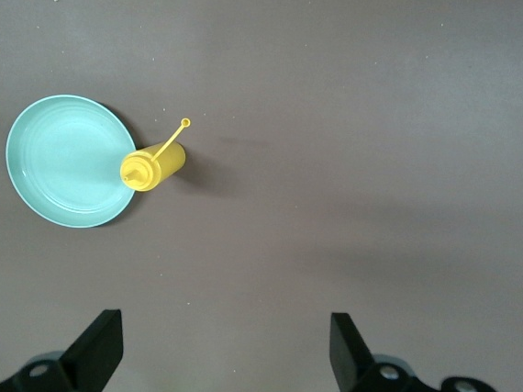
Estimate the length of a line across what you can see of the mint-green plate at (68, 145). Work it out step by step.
Real size ≈ 19.5 cm
Edges: (68, 226), (71, 95)
Size in the image = √((71 − 68)² + (226 − 95)²) = 131 px
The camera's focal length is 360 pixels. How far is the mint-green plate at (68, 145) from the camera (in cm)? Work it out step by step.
Depth = focal length × real size ÷ size in the image = 360 × 19.5 ÷ 131 = 53.6 cm
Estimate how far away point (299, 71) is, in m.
0.507
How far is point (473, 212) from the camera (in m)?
0.545
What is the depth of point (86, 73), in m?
0.516
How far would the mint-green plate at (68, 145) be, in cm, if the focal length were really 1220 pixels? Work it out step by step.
Depth = focal length × real size ÷ size in the image = 1220 × 19.5 ÷ 131 = 181.6 cm
